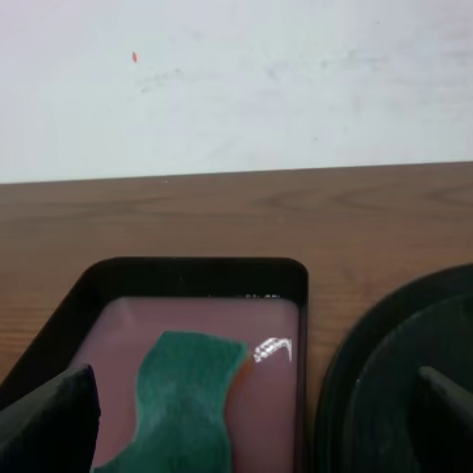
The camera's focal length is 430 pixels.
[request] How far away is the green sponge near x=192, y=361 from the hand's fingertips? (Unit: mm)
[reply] Approximately 195 millimetres.
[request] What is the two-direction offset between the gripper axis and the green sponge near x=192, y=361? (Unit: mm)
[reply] 39 millimetres left and 125 millimetres down.
